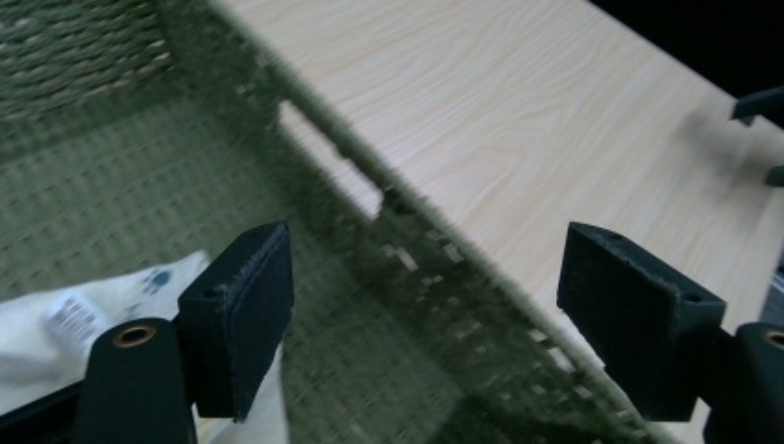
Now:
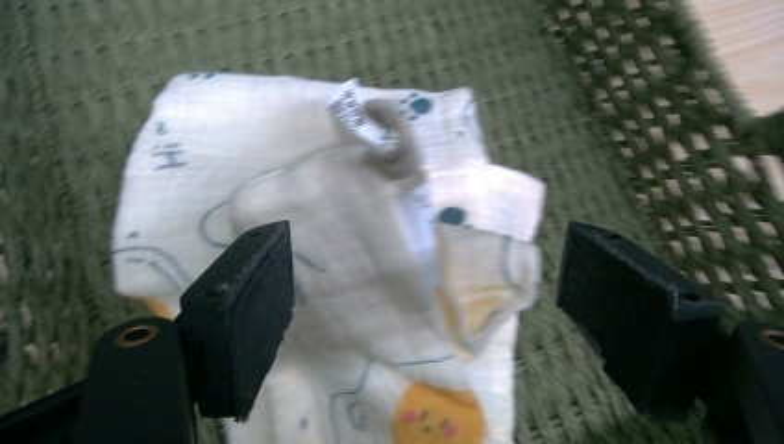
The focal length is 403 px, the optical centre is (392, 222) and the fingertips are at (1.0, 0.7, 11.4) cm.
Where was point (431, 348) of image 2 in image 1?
out of view
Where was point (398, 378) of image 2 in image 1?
out of view
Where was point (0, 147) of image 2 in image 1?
out of view
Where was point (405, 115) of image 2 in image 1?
[148, 291]
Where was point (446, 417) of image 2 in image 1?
out of view
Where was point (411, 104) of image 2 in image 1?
[152, 280]
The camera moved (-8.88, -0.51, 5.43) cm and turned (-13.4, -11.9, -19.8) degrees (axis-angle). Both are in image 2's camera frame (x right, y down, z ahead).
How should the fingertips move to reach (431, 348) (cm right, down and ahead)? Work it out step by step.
Match in image 1: out of view, so can't triangulate
Depth ≈ 15.4 cm
Right of the camera = (x - centre x) * depth / focal length = (431 - 392) * 15.4 / 403 = 1.5 cm
Down from the camera = (y - centre y) * depth / focal length = (348 - 222) * 15.4 / 403 = 4.8 cm
From the fingertips = (right, down, depth) - fingertips = (1.5, 4.8, 15.4) - (1.0, 0.7, 11.4) = (0.5, 4.1, 4.0) cm
Between the fingers? no
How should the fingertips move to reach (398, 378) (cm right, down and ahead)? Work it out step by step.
Match in image 1: out of view, so can't triangulate
Depth ≈ 15.5 cm
Right of the camera = (x - centre x) * depth / focal length = (398 - 392) * 15.5 / 403 = 0.2 cm
Down from the camera = (y - centre y) * depth / focal length = (378 - 222) * 15.5 / 403 = 6.0 cm
From the fingertips = (right, down, depth) - fingertips = (0.2, 6.0, 15.5) - (1.0, 0.7, 11.4) = (-0.8, 5.3, 4.1) cm
Between the fingers? no
